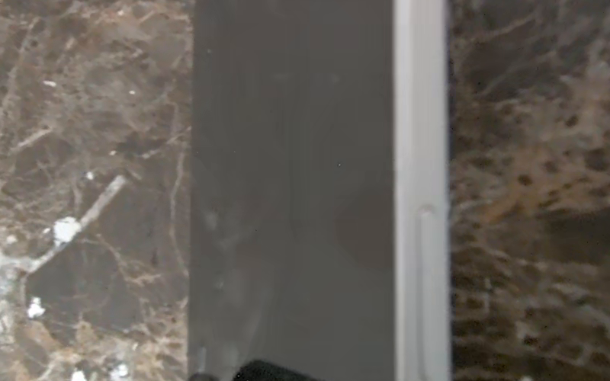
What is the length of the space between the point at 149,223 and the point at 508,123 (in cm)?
8.6

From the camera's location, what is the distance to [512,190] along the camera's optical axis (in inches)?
3.74

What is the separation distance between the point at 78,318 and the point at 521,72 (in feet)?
0.397

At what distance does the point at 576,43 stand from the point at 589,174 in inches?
0.85

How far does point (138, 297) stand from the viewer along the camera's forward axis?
0.131m

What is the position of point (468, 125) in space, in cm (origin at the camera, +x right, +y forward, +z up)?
(3.1, 9.7, 1.2)

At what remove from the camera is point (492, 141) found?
96 mm

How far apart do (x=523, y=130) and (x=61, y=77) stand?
0.387 feet

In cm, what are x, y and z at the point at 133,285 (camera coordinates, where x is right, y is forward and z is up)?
(-4.3, 13.2, -2.1)

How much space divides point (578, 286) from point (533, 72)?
1.41 inches

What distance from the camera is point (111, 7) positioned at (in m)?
0.131

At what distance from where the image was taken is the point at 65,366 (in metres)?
0.142

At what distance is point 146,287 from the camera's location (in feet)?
0.427

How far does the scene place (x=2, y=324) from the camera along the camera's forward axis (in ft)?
0.497

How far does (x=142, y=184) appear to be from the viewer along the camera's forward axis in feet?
0.424

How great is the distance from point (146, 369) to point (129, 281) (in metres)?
0.020

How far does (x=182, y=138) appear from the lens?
124 mm

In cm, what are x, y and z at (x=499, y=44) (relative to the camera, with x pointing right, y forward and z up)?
(3.7, 9.4, 2.6)
